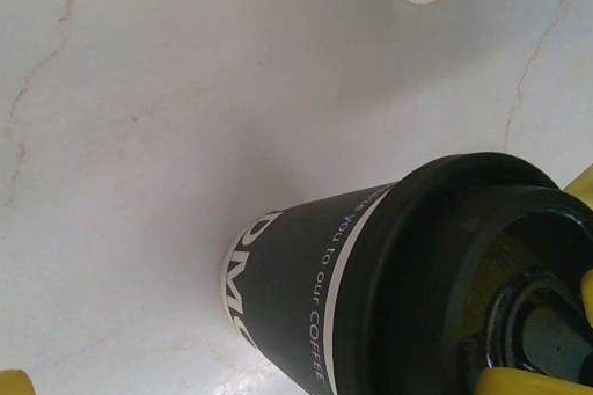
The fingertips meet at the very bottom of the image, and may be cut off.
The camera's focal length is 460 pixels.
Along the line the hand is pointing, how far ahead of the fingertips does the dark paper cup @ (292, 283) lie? 4.0 centimeters
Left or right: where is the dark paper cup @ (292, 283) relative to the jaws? Right
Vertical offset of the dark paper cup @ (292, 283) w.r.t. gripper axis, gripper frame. Up 0.1 centimeters
